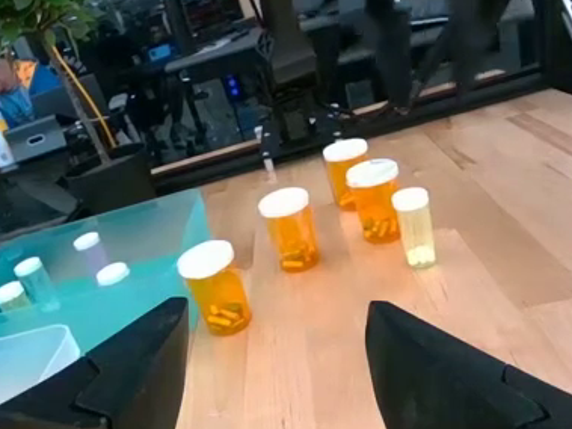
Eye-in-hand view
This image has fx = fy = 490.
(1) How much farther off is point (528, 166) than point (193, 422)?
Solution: 20 cm
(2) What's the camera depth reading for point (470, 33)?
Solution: 32 cm
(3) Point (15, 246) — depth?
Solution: 52 cm
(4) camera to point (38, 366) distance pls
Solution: 34 cm
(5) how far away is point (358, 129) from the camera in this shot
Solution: 71 cm
